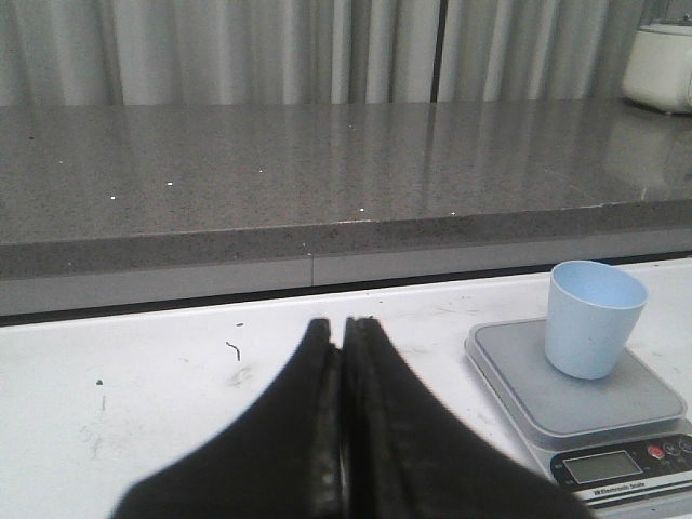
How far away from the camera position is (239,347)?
0.549 meters

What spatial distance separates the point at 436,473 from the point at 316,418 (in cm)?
2.1

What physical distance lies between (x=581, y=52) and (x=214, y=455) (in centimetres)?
140.6

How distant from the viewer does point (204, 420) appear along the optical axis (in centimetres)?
45.9

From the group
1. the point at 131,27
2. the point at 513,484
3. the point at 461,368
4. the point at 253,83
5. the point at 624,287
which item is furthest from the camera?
the point at 253,83

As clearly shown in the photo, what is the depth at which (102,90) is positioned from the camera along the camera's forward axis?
109.8cm

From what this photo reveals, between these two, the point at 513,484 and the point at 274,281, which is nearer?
the point at 513,484

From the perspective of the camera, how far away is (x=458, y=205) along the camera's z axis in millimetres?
663

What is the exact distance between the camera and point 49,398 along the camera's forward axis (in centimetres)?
47.7

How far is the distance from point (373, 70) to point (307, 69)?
146mm

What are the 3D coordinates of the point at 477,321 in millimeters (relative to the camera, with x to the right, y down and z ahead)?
(148, 98, 602)

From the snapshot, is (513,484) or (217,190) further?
(217,190)

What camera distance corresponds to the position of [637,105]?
124.0cm

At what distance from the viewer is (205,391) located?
19.32 inches

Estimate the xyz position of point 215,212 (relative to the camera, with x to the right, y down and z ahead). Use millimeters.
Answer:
(-154, -27, 623)

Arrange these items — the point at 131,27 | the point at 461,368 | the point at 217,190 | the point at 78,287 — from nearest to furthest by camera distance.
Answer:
1. the point at 461,368
2. the point at 78,287
3. the point at 217,190
4. the point at 131,27

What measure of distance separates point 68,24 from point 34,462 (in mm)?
868

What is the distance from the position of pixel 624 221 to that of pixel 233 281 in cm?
50.7

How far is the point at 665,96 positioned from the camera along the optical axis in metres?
1.143

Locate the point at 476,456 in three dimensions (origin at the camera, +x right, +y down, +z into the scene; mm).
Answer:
(16, 28, 68)

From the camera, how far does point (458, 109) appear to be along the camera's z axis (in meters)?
1.162

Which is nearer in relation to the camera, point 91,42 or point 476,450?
point 476,450

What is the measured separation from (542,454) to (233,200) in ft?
1.434
